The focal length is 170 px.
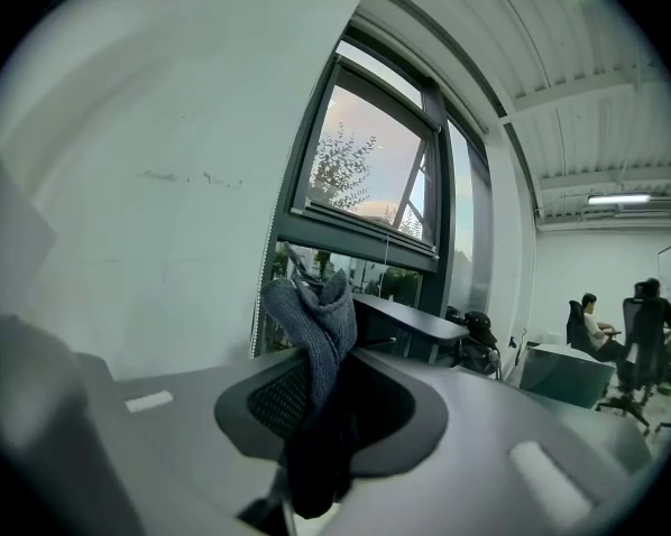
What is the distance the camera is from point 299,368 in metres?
0.08

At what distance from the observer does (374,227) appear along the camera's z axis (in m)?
0.58

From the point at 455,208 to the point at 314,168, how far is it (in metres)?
0.74

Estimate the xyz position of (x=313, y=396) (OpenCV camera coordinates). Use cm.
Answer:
(-1.3, 8.0, 9.1)

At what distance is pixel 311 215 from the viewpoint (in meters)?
0.48

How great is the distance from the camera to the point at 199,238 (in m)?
0.14

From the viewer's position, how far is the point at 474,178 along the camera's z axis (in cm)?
113.7

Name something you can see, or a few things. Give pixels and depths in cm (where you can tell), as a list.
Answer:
- cloth (315, 313): 9.6 cm
- window (368, 172)

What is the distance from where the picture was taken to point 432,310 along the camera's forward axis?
766mm

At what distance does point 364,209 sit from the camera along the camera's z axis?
62.1cm

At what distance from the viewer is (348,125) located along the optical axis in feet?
1.94

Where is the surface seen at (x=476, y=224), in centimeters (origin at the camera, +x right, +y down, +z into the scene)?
(116.5, -35.1, 114.4)

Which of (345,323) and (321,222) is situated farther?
(321,222)

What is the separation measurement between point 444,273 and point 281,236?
0.74m

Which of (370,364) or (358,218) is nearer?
(370,364)

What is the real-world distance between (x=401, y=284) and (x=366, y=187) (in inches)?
19.11

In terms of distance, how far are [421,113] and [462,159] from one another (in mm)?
667

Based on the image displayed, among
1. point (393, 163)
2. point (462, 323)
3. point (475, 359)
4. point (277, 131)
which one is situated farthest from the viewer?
point (462, 323)
